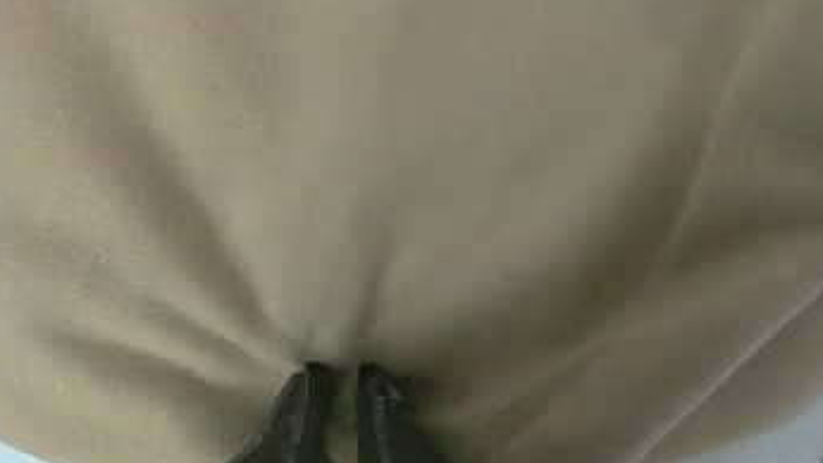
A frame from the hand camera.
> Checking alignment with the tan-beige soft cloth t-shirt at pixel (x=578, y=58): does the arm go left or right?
Pretty sure it's right.
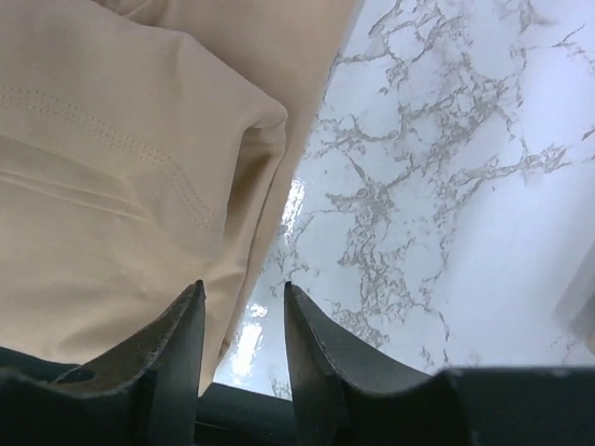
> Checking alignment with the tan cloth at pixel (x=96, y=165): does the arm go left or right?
Pretty sure it's left.
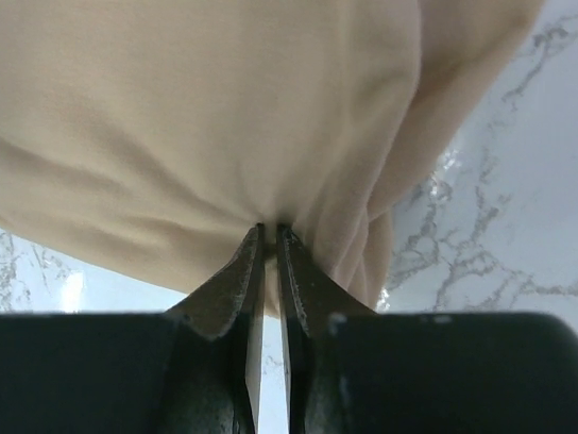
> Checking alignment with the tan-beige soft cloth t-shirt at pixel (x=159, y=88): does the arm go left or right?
Pretty sure it's left.
